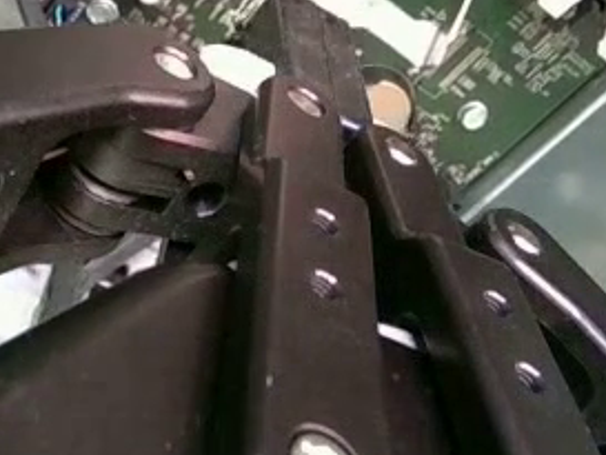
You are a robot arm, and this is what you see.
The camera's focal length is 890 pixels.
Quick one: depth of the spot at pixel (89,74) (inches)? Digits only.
3.9
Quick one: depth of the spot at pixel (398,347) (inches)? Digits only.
3.8
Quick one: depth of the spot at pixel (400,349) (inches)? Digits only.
3.8
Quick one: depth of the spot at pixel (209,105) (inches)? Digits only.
4.5
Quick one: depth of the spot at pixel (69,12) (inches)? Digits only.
8.4
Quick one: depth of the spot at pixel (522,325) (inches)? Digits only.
3.9
